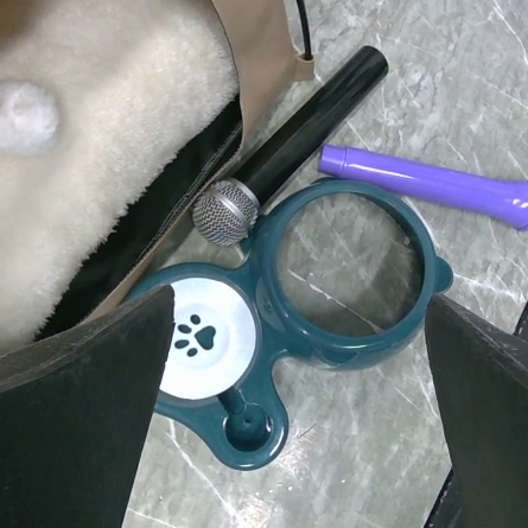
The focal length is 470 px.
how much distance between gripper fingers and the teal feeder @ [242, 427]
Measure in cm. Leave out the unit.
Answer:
23.3
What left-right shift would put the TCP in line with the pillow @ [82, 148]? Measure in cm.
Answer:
left by 14.0
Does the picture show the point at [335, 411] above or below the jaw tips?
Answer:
below
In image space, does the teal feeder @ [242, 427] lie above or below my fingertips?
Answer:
below
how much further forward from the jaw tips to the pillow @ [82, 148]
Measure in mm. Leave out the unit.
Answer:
143
